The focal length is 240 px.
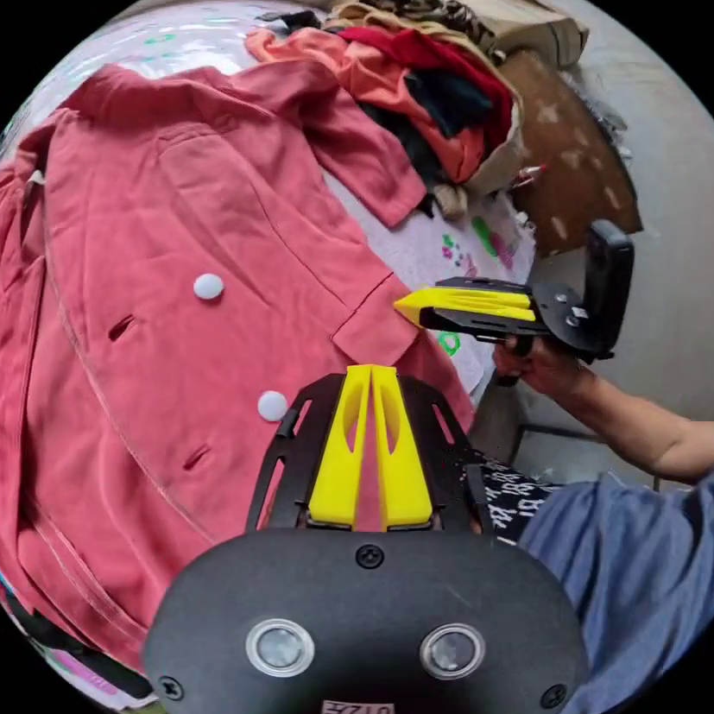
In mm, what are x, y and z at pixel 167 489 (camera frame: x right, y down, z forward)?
(-149, 100, 135)

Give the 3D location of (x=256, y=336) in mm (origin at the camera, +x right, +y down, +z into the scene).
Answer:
(-88, -19, 202)

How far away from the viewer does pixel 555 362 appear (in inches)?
6.77

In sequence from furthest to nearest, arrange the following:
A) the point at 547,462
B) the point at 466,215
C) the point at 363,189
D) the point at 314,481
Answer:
the point at 547,462, the point at 466,215, the point at 363,189, the point at 314,481

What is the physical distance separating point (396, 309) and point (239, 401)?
166 mm

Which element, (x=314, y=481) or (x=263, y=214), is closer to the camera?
(x=314, y=481)

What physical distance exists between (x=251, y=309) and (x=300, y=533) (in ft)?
0.64

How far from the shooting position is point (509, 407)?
2.29 meters

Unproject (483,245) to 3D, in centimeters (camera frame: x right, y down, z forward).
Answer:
(31.6, -28.6, 53.1)

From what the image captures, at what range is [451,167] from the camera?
0.41 meters

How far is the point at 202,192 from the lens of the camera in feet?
0.57

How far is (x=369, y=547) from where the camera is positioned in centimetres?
4.6

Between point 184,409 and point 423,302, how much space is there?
0.21 m

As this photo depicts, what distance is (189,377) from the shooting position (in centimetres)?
16.1

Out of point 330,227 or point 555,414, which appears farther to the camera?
point 555,414

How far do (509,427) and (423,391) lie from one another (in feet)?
9.32

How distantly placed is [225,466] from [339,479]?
146 mm

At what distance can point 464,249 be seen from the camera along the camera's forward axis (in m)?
0.47

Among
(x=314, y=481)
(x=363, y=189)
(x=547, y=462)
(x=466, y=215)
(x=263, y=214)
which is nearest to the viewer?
(x=314, y=481)

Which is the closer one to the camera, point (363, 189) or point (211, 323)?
point (211, 323)

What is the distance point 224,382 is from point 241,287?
0.278 ft

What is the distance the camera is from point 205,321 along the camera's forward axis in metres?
0.18

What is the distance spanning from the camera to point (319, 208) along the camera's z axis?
0.25 meters
